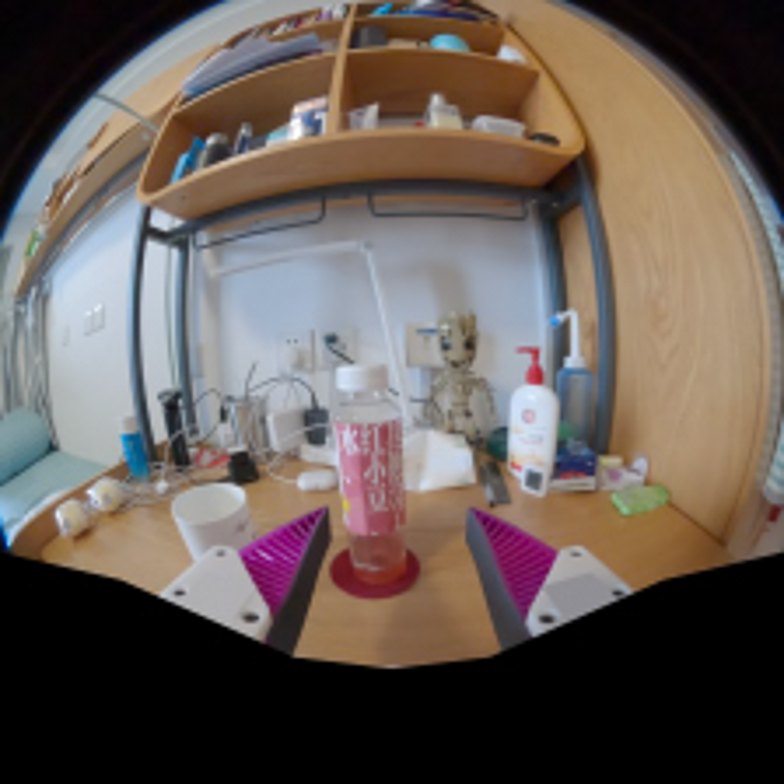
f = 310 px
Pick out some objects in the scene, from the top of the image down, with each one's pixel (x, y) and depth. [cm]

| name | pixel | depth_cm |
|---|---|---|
| blue bottle | [575, 404] | 51.4 |
| white pump bottle | [533, 407] | 39.2 |
| pink labeled plastic bottle | [365, 425] | 20.6 |
| white tissue | [432, 460] | 42.3 |
| white mug | [204, 516] | 24.2 |
| red round coaster | [341, 568] | 26.1 |

